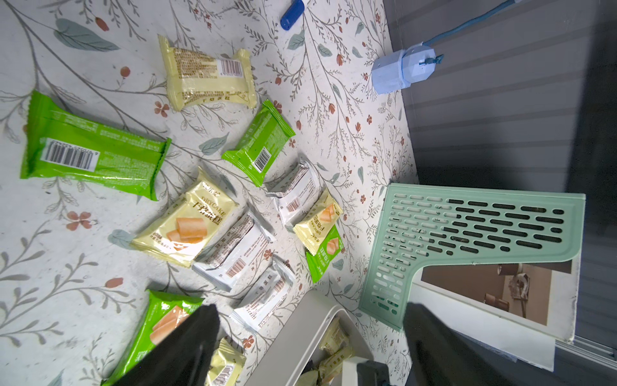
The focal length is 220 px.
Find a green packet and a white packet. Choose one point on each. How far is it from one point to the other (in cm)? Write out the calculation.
Green packet: at (268, 133), depth ≈ 25.3 cm
White packet: at (268, 291), depth ≈ 26.6 cm
Difference across the image ≈ 17.9 cm
Depth difference = 26.6 - 25.3 = 1.3 cm
Straight-line distance = √(difference across the image² + depth difference²) = √(17.9² + 1.3²) = 17.9 cm
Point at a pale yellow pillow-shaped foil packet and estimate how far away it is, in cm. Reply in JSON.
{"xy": [174, 239], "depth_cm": 19.3}
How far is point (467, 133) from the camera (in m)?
0.493
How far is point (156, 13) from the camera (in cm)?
18.6
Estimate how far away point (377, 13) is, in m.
0.407
